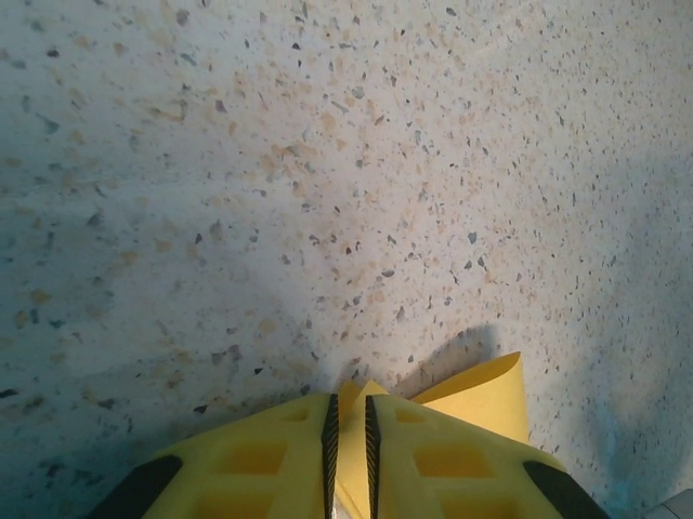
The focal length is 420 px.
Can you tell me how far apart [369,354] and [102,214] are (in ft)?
0.22

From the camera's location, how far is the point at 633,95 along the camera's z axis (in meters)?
0.22

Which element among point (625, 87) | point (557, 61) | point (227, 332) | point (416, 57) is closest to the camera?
point (227, 332)

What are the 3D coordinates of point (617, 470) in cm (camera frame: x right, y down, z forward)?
(12.8, 10.0, 19.7)

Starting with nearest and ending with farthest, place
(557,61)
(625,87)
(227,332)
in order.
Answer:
(227,332) → (557,61) → (625,87)

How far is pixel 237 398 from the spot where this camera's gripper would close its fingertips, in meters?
0.03

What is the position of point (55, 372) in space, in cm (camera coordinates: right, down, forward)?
(-4.7, 1.8, 6.7)

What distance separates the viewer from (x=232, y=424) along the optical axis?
2.90 inches

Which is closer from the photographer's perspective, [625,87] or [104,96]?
[104,96]

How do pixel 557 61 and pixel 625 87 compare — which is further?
pixel 625 87

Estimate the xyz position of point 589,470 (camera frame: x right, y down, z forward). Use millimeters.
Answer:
(105, 91, 179)

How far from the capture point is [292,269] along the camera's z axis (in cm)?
9.4

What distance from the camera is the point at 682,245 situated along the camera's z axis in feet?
0.86

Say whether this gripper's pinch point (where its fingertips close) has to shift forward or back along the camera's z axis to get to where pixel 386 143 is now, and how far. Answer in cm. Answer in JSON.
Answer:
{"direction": "forward", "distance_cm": 1.8}

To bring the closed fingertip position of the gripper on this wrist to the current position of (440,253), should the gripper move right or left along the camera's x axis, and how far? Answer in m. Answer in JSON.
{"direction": "right", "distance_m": 0.026}

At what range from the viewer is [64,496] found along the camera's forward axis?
0.221 feet

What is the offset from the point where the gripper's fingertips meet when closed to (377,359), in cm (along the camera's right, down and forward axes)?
(0.7, -0.8, 1.5)

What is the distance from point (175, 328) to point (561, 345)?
0.15m

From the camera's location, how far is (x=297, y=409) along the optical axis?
0.08 meters

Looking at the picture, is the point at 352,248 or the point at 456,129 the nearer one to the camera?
the point at 352,248

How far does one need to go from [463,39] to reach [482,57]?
10 millimetres

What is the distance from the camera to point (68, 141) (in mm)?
69

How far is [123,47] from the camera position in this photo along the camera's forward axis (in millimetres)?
74

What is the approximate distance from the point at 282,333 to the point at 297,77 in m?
0.06

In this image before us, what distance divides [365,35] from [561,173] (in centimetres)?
10.5

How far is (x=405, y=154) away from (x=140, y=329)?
0.257 ft

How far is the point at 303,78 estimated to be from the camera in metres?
0.10
